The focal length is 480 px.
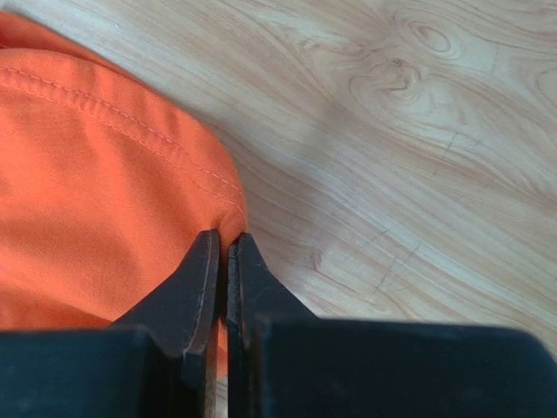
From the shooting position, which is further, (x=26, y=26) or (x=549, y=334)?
(x=549, y=334)

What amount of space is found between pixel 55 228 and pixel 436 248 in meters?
0.148

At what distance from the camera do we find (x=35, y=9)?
0.154m

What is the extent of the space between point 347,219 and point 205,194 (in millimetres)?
59

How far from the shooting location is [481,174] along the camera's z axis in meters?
0.191

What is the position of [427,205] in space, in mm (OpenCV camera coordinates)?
(57, -2, 193)

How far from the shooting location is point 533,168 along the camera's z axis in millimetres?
193

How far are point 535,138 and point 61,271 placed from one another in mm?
184

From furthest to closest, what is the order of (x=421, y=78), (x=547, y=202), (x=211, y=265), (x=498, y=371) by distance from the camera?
(x=547, y=202) → (x=421, y=78) → (x=211, y=265) → (x=498, y=371)

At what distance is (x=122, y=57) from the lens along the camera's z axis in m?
0.162

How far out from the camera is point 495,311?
211mm

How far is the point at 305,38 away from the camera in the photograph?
16.8 centimetres

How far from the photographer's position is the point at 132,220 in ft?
0.555

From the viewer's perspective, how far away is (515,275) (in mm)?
207

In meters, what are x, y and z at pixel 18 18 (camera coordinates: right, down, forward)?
(-0.089, -0.066, 0.152)

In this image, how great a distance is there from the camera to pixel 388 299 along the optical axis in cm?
20.4

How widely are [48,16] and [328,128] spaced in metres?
0.108

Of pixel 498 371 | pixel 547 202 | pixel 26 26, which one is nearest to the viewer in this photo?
pixel 498 371

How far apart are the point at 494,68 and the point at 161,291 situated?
0.147 meters

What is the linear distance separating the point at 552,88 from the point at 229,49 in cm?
11.8

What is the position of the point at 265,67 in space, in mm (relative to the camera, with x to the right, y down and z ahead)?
(-5, -51, 169)

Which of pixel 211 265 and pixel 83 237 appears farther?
pixel 83 237

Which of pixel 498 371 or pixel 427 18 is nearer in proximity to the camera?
pixel 498 371
